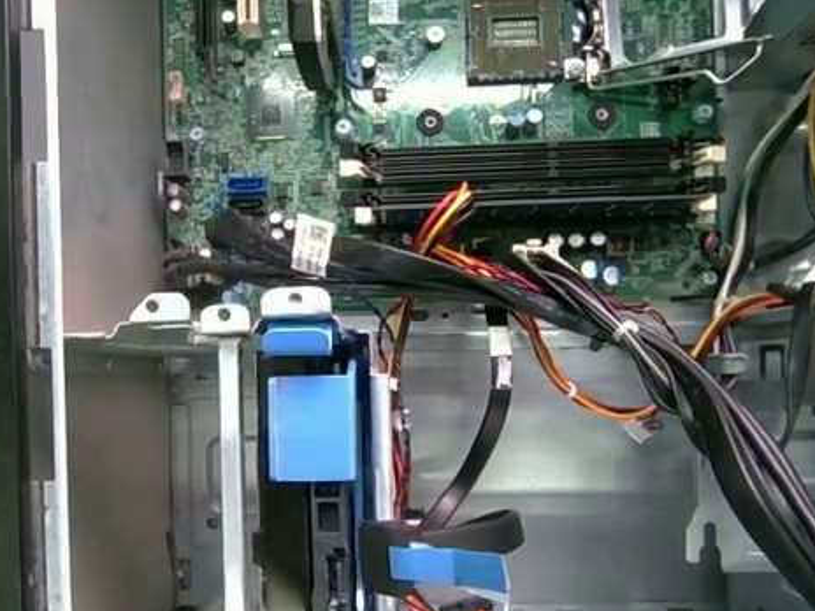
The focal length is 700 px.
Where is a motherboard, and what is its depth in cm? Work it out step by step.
Location: (341, 88)
Endpoints: (165, 126), (717, 126)
Size in the image = 717 - 165 = 552 px
Actual size ≈ 24.3 cm
Distance from the camera = focal length · actual size / size in the image = 700 · 24.3 / 552 = 30.8 cm
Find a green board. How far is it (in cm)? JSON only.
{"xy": [397, 7], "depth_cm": 30.9}
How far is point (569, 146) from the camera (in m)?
0.30
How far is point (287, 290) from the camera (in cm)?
17.1
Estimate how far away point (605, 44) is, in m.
0.30
